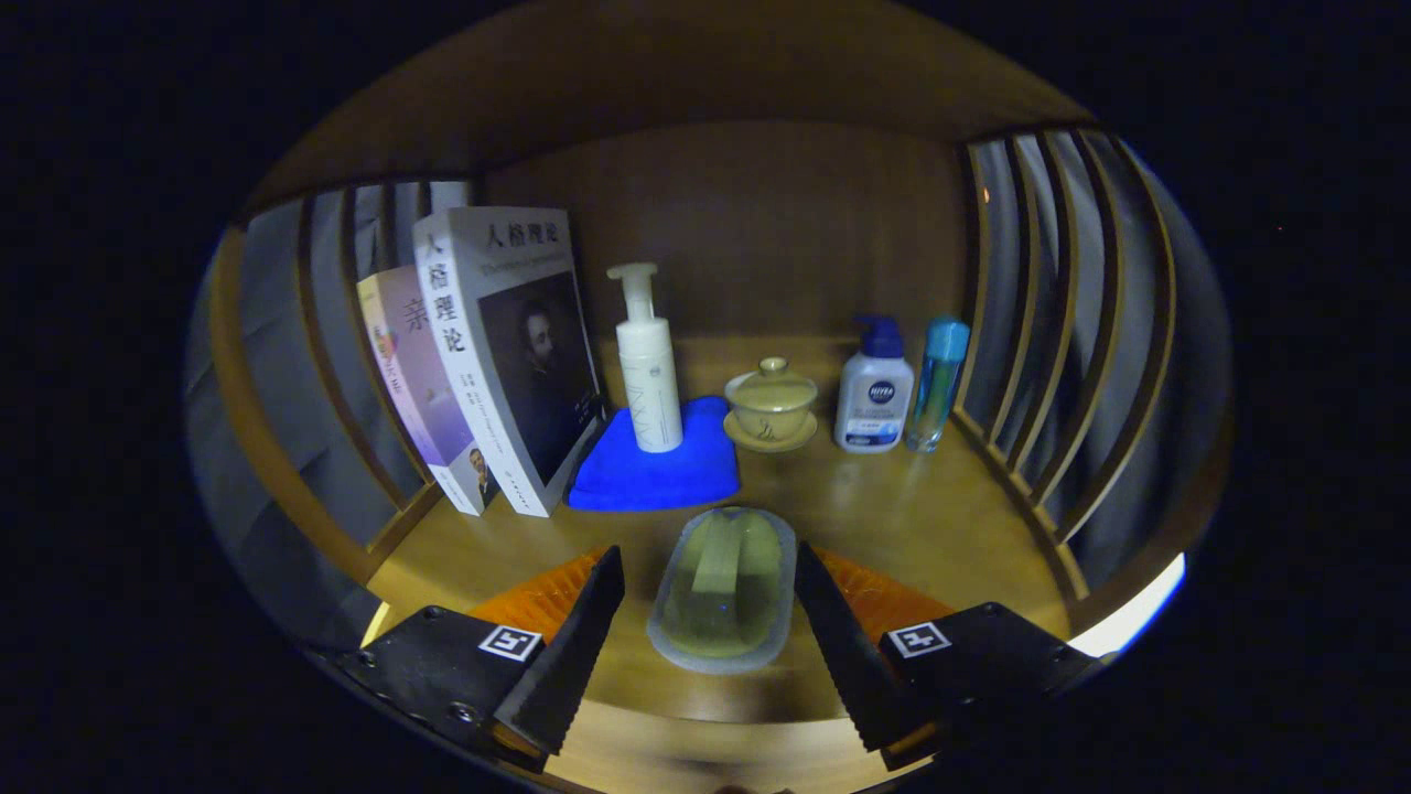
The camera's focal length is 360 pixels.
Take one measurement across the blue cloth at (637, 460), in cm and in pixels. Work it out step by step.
Physical size ≈ 12.7 cm
Endpoints: (579, 469), (732, 446)
Size in the image = sqrt((732 - 579)^2 + (469 - 446)^2) = 155 px
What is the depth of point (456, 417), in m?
0.232
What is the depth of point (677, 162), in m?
0.261
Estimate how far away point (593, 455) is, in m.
0.287
